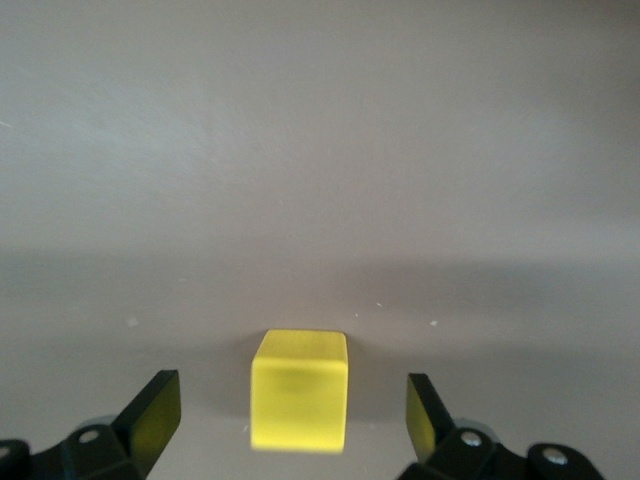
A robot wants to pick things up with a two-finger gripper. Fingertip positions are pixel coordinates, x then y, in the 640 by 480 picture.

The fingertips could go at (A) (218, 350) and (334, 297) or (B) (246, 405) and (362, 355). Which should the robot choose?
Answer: B

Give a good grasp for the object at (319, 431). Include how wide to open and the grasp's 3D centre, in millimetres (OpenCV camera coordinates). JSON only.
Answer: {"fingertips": [[242, 377], [362, 381]], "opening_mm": 71, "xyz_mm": [-12, 81, 226]}

